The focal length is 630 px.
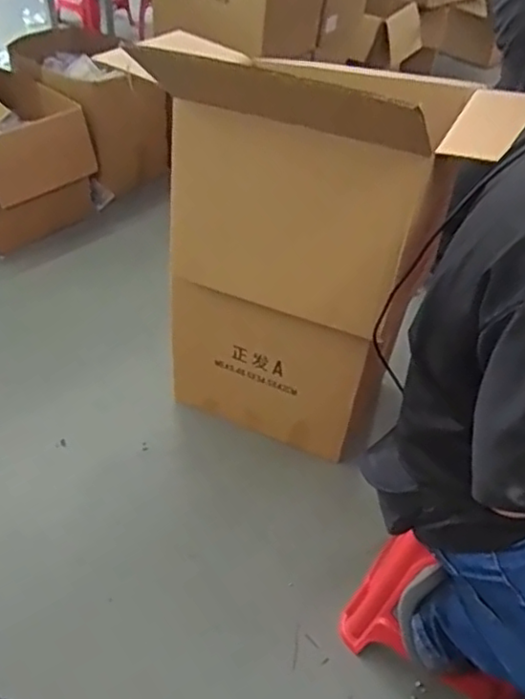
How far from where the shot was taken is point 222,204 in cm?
142.4

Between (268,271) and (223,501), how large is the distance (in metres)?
0.567

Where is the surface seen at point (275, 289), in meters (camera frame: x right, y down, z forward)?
(0.029, -0.138, 1.618)

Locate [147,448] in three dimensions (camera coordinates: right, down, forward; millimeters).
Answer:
(-290, 251, 1562)

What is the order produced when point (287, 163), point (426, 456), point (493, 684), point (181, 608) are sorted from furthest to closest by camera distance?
point (287, 163) > point (181, 608) > point (493, 684) > point (426, 456)

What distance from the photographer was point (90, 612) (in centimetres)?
119.1

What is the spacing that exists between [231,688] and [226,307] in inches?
30.56

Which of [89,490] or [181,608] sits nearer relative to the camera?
[181,608]

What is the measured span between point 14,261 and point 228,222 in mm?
988

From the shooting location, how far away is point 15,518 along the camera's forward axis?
4.773 ft

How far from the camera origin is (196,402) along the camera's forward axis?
5.333 feet

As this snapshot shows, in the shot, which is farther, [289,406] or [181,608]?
[289,406]

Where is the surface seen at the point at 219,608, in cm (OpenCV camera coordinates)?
(-8.5, 51.4, 119.0)

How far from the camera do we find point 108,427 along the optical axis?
1.595m

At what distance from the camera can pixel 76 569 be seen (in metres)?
1.424

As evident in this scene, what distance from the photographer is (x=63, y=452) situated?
1543 mm

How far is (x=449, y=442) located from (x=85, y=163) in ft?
5.628

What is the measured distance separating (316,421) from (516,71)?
1060 mm

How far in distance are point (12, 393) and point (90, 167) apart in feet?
2.856

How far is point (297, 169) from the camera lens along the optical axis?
4.613 feet

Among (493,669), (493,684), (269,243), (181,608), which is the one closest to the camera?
(493,669)

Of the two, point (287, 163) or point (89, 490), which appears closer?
point (287, 163)

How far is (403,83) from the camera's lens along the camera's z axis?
1.304 metres
